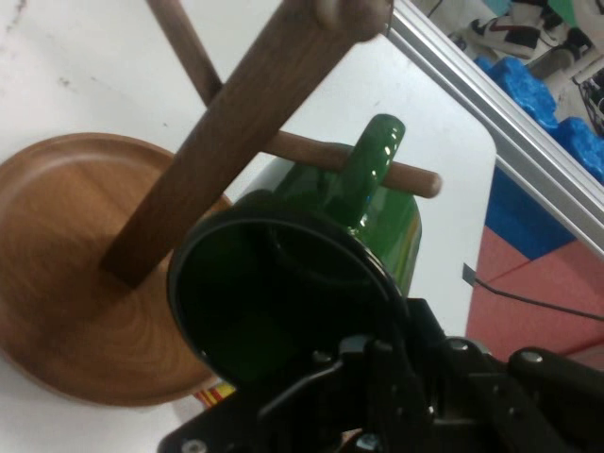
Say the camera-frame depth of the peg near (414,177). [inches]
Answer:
7.7 in.
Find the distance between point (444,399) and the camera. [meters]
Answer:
0.132 m.
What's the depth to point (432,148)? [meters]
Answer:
0.544 m.
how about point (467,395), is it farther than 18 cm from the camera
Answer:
No.
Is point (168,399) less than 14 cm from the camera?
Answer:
No.
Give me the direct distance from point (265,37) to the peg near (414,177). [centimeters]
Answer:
6.8 cm.
